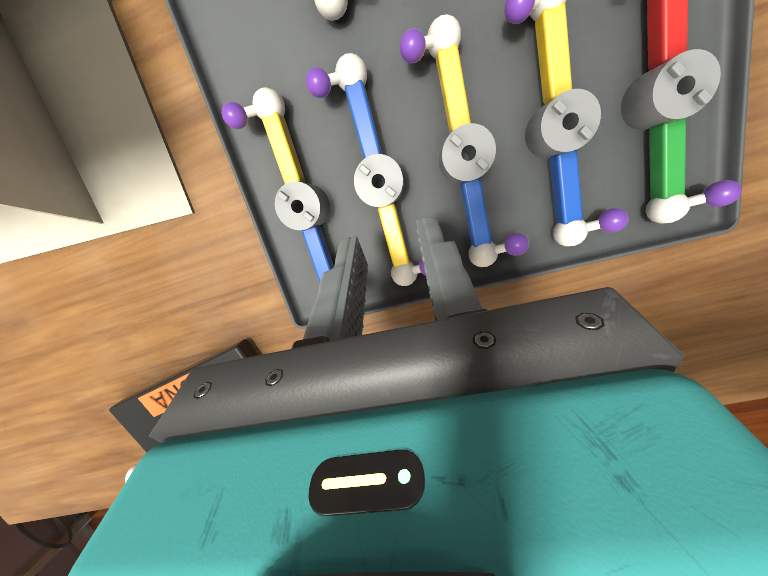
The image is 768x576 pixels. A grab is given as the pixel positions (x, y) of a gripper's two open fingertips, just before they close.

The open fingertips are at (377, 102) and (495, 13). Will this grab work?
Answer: Yes

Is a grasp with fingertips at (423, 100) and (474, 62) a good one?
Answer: Yes

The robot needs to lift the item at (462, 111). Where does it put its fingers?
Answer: [[420, 102], [478, 61]]

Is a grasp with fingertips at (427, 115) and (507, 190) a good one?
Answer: No

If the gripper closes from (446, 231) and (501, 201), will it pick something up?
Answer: Yes

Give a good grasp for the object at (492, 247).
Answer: [[445, 210], [496, 190]]

